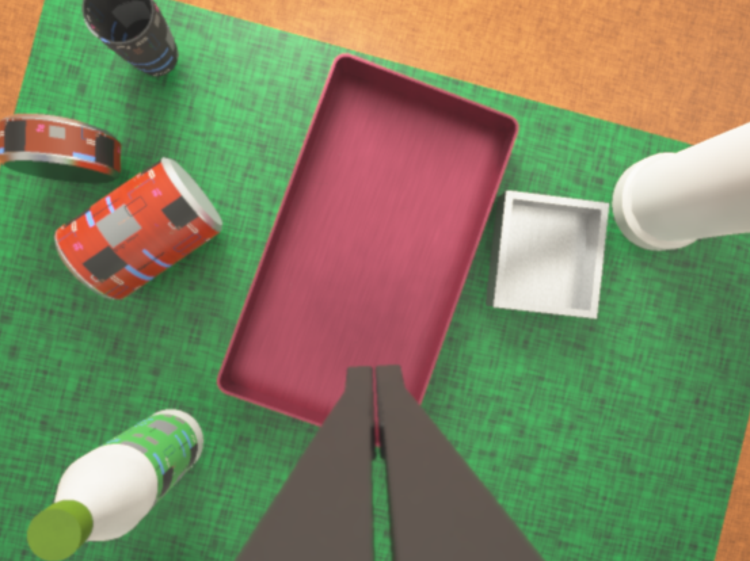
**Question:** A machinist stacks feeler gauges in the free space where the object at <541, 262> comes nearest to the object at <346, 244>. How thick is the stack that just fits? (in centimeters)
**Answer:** Roughly 1 centimetre

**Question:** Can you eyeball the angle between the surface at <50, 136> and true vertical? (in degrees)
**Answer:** Roughly 69 deg

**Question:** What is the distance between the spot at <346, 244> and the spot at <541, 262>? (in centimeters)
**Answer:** Roughly 19 centimetres

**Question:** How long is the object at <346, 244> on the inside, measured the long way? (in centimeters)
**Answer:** Roughly 31 centimetres

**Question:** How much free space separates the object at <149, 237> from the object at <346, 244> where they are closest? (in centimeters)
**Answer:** Roughly 4 centimetres

